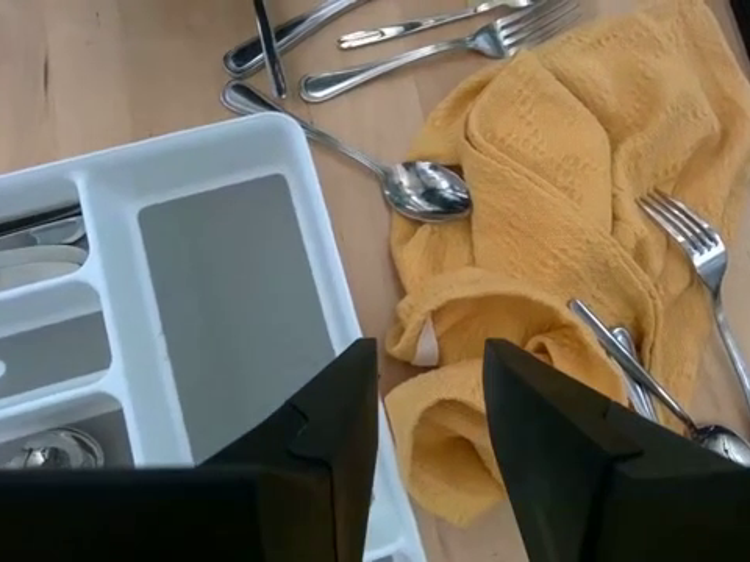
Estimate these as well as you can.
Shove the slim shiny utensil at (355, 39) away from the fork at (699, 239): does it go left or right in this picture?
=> left
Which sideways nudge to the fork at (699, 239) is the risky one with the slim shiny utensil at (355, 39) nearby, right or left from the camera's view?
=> left
